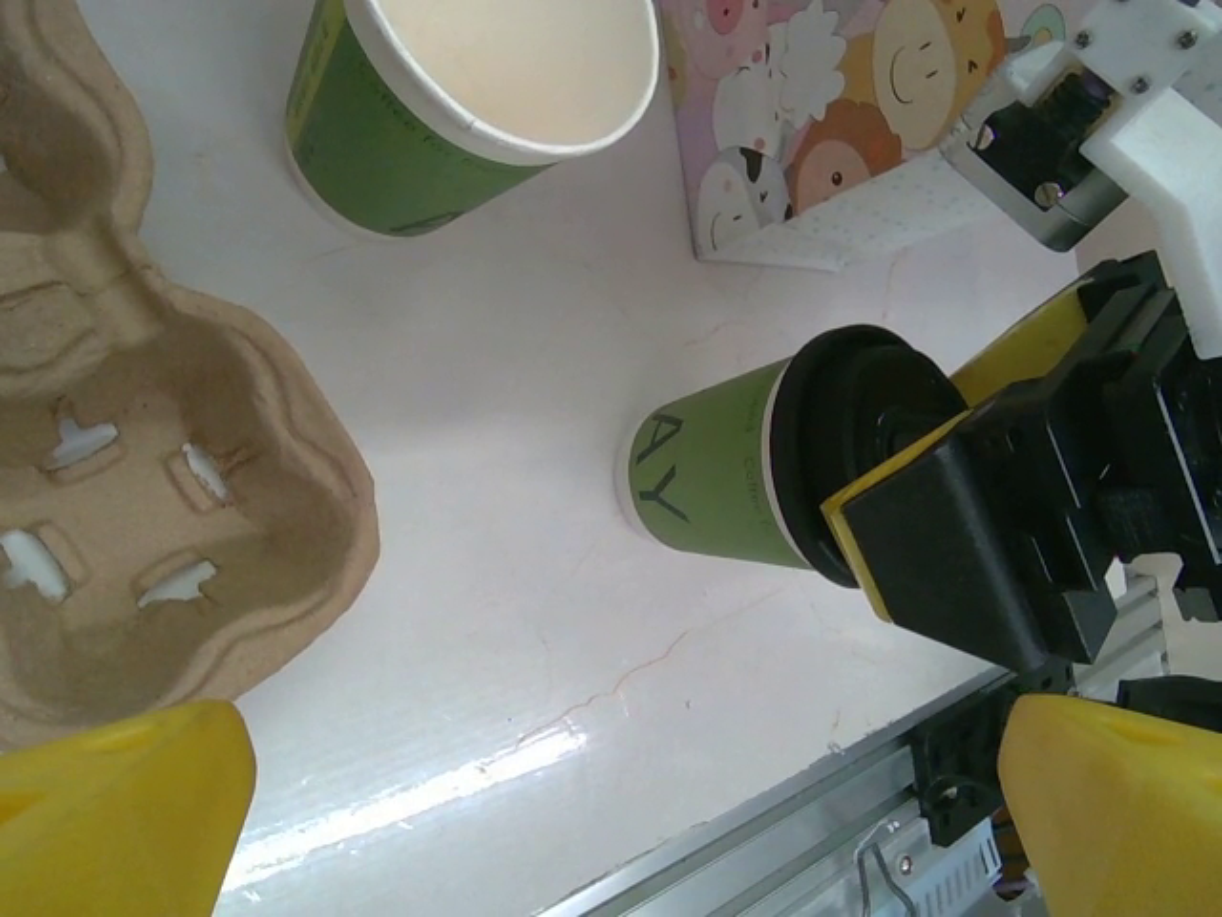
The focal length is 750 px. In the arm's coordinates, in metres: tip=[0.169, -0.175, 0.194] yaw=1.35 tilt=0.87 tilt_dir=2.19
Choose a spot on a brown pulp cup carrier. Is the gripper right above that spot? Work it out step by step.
Brown pulp cup carrier: at (153, 478)
Going straight down, the gripper lands at: (306, 654)
Gap right in the image ≈ -0.035 m
Gap up in the image ≈ 0.051 m
Image right, in the arm's axes = (cos(yaw), sin(yaw)) = (cos(1.35), sin(1.35)) = (0.219, 0.976)
Image up, in the arm's axes = (-sin(yaw), cos(yaw)) = (-0.976, 0.219)
Move = gap right × image right + gap up × image up = -0.035 × (0.219, 0.976) + 0.051 × (-0.976, 0.219) = (-0.057, -0.023) m
Goal = tip + move = (0.169, -0.175) + (-0.057, -0.023) = (0.112, -0.198) m
Length of the move = √((-0.057)² + (-0.023)²) = 0.061 m
Lined up (within 0.02 m)? 0.061 ≥ 0.02, so no
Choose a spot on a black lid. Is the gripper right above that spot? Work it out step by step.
Black lid: at (825, 444)
Going straight down, the gripper lands at: (306, 654)
Gap right in the image ≈ 0.127 m
Gap up in the image ≈ 0.058 m
Image right, in the arm's axes = (cos(yaw), sin(yaw)) = (cos(1.35), sin(1.35)) = (0.219, 0.976)
Image up, in the arm's axes = (-sin(yaw), cos(yaw)) = (-0.976, 0.219)
Move = gap right × image right + gap up × image up = 0.127 × (0.219, 0.976) + 0.058 × (-0.976, 0.219) = (-0.029, 0.137) m
Goal = tip + move = (0.169, -0.175) + (-0.029, 0.137) = (0.140, -0.038) m
Length of the move = √((-0.029)² + 0.137²) = 0.140 m
Lined up (within 0.02 m)? 0.140 ≥ 0.02, so no
